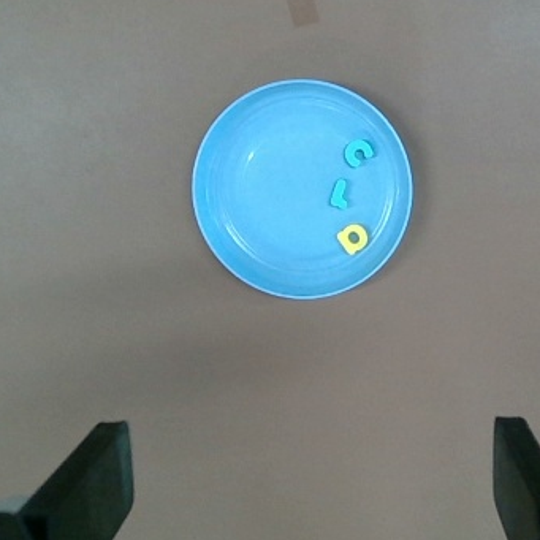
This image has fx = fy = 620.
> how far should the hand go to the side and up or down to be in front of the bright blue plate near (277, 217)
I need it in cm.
Left: 6.2cm, then up: 1.2cm.
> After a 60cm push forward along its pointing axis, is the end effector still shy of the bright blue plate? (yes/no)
No.
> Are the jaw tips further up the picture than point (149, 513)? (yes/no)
Yes.
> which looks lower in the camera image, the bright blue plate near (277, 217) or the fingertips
The fingertips.
